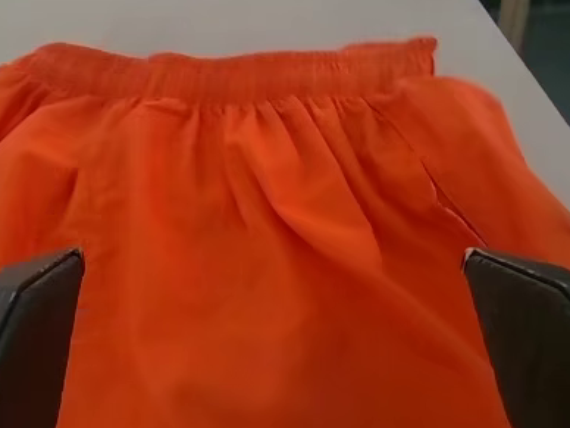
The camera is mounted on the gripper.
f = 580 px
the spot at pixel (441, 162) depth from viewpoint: 9.1 in
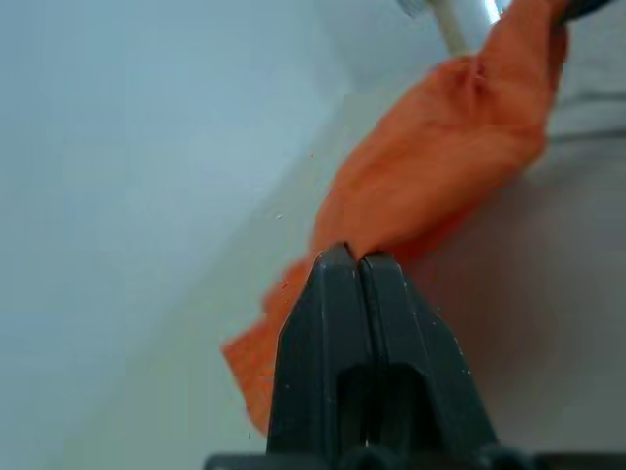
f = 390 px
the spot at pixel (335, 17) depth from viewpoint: 33.2 in
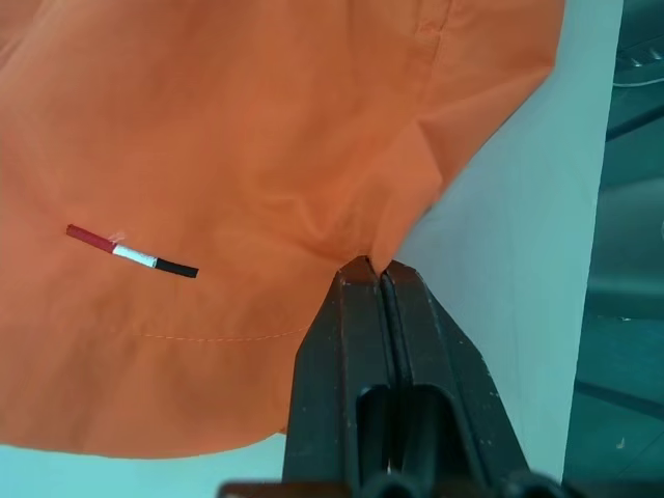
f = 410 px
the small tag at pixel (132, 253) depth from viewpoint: 4.2 in
